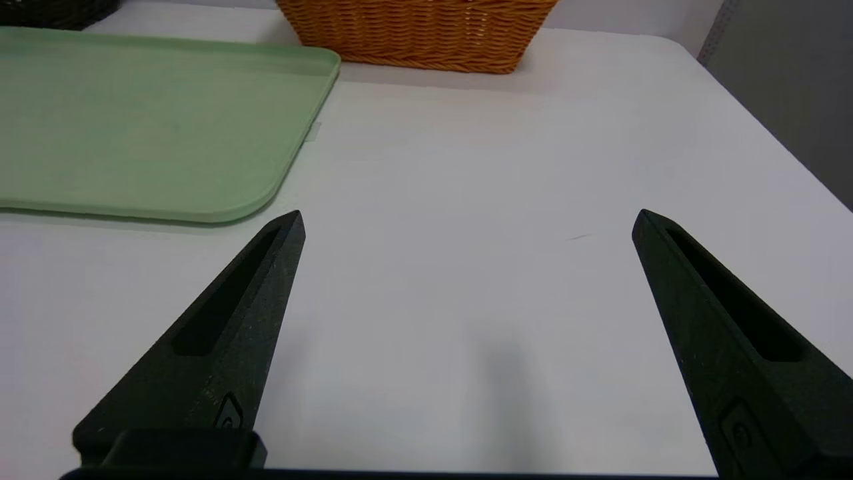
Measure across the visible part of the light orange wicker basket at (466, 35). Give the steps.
Physical size ≈ 23.4 cm
Edge pixels: (298, 36), (532, 36)
Size in the image = 532 − 298 = 234 px
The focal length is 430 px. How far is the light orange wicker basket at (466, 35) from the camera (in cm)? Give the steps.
Distance from the camera = focal length × physical size ÷ size in the image = 430 × 23.4 ÷ 234 = 43.0 cm
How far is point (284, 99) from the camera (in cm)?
38.6
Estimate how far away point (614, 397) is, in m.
0.20
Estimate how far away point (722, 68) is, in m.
0.65
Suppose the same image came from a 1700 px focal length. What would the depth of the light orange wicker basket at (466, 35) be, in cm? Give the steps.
Distance from the camera = focal length × physical size ÷ size in the image = 1700 × 23.4 ÷ 234 = 170.0 cm
